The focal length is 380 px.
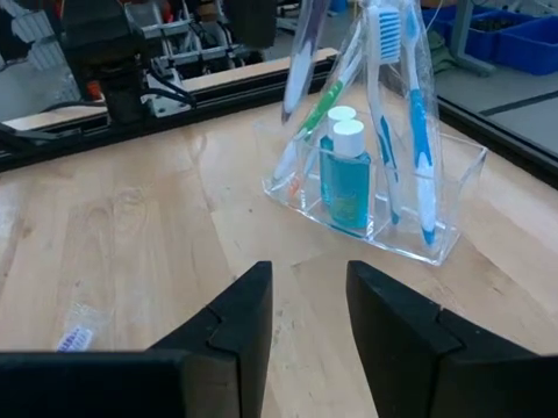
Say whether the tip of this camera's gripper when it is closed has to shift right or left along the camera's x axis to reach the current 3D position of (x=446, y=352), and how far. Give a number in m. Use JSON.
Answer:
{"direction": "right", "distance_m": 0.017}

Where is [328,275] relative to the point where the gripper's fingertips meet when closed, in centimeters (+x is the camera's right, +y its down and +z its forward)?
(3.0, 3.3, 18.5)

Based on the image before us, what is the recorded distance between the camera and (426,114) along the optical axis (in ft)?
0.961

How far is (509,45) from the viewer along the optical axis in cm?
266.1

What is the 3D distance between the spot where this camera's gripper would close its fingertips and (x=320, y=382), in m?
0.151

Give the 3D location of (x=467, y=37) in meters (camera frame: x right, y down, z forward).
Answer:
(1.413, -1.283, 2.813)

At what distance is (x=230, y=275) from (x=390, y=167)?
0.152 m

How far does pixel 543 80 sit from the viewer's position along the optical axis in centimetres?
248.6

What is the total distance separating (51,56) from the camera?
2192 millimetres

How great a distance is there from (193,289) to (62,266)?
132mm

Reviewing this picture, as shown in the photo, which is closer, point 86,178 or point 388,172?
point 388,172

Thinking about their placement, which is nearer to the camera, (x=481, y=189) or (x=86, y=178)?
(x=481, y=189)

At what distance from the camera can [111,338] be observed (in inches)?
10.57

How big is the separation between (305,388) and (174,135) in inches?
15.18

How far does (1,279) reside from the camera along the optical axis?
32.6 cm

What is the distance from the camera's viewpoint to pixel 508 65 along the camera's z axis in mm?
2720

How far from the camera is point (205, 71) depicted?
2039 millimetres

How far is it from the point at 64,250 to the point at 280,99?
14.01 inches

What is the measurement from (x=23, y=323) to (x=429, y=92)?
1.202 feet

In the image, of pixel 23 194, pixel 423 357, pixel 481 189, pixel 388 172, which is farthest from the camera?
pixel 23 194

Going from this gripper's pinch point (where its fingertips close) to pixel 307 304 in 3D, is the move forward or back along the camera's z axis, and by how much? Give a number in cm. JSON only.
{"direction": "forward", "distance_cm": 16.7}

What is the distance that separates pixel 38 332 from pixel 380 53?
13.07 inches

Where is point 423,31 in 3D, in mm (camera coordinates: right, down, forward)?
(109, -134, 284)

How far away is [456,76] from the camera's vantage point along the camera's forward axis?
2.693 meters

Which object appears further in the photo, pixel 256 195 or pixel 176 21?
pixel 176 21

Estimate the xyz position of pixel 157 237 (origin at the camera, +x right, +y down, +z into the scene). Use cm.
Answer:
(-11.4, 2.7, 34.9)

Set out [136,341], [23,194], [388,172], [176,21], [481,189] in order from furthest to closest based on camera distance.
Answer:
1. [176,21]
2. [23,194]
3. [481,189]
4. [388,172]
5. [136,341]
